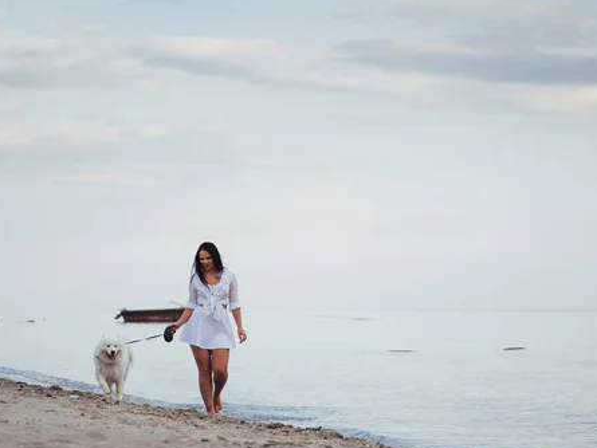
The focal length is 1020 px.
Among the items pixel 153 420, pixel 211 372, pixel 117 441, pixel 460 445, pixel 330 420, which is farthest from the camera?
pixel 330 420

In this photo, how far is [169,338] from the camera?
11397mm

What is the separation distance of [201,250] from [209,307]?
2.21 ft

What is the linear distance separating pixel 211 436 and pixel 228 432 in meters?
0.66

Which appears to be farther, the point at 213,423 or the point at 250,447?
the point at 213,423

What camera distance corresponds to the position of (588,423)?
1818 centimetres

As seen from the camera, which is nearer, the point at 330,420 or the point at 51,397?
the point at 51,397

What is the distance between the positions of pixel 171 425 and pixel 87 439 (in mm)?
1548

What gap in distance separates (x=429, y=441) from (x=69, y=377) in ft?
43.7

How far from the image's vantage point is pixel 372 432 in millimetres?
15634

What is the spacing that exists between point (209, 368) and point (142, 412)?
3.55 ft

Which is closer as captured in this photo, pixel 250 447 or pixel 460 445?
pixel 250 447

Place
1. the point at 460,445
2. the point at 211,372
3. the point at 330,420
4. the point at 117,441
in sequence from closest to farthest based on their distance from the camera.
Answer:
the point at 117,441
the point at 211,372
the point at 460,445
the point at 330,420

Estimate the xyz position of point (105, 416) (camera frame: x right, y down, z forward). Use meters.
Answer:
(-1.90, 1.89, 10.05)

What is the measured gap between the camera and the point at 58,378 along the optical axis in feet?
77.8

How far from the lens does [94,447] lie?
803cm

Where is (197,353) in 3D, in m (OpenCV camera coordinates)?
(-1.18, 1.51, 11.94)

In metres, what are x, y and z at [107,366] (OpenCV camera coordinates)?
(-2.63, 1.97, 14.12)

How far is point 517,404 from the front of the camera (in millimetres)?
21808

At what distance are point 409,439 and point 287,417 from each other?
3.26 meters

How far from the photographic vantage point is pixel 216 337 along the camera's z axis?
1178cm

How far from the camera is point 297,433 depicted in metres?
10.5

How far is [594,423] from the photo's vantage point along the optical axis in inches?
716
